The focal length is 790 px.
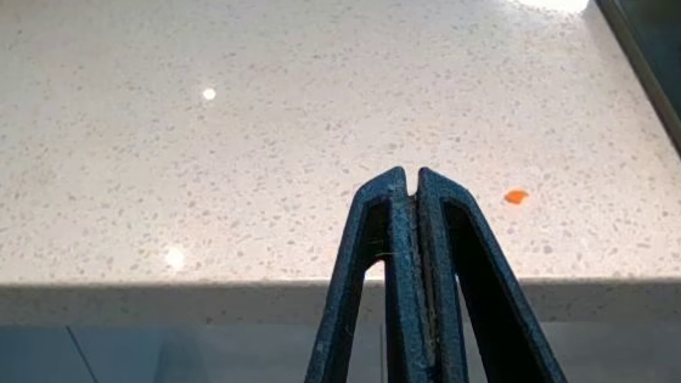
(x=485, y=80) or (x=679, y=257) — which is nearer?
(x=679, y=257)

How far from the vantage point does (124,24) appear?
22.49 inches

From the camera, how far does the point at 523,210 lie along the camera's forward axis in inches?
17.04

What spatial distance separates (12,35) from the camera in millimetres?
565

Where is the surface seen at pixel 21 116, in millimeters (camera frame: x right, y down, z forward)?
(-201, -47, 502)

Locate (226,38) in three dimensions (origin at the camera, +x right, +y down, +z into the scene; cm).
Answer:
(-7.9, -10.5, 55.6)

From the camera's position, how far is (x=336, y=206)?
1.442 feet

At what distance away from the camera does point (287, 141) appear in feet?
1.570

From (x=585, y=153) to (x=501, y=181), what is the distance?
0.186 feet

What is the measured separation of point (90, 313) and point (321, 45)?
240mm

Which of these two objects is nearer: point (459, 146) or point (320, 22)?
point (459, 146)

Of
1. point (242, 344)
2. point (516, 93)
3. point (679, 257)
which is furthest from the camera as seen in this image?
point (242, 344)

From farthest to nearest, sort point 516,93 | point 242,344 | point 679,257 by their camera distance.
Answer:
point 242,344 → point 516,93 → point 679,257

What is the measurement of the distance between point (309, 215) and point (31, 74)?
0.762 ft

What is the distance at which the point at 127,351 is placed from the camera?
105.8 centimetres

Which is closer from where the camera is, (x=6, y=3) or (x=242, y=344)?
(x=6, y=3)

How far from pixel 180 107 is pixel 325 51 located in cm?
10.7

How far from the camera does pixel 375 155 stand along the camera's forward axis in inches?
18.41

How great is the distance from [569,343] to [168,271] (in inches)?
41.60

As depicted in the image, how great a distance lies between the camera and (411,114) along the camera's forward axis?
49.2 centimetres

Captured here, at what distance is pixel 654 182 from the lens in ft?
1.461

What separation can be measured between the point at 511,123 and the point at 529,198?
0.211ft

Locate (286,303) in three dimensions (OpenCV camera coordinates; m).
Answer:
(-0.028, 0.059, 0.408)
